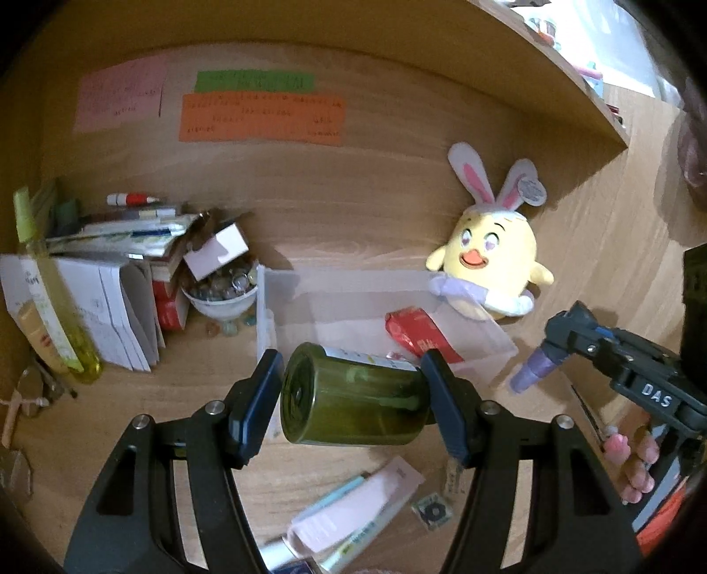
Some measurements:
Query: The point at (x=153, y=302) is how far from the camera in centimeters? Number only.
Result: 23.5
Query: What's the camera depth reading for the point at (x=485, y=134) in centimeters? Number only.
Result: 36.0
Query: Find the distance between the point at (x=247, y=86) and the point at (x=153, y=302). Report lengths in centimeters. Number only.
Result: 26.8
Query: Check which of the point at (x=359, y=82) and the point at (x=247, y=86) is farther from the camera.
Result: point at (x=359, y=82)
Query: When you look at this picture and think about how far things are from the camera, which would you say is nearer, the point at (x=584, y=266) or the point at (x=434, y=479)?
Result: point at (x=434, y=479)
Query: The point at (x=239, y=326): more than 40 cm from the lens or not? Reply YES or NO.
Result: NO
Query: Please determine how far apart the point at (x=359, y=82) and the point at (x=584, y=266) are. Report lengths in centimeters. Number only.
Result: 40.7
